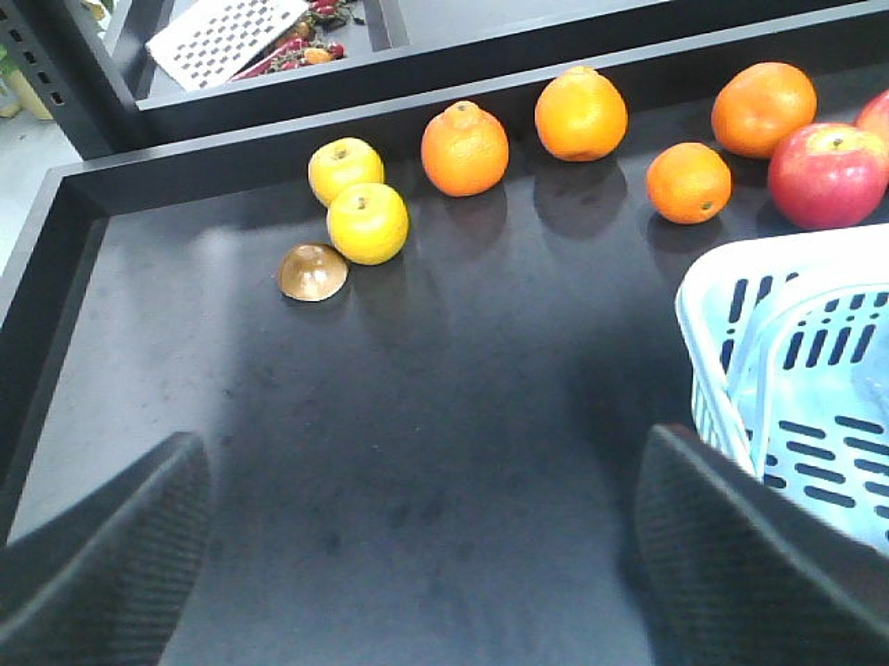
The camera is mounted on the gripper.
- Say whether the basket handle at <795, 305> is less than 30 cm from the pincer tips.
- No
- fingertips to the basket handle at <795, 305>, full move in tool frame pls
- Right by 23.8 cm, then down by 9.1 cm, then forward by 30.6 cm
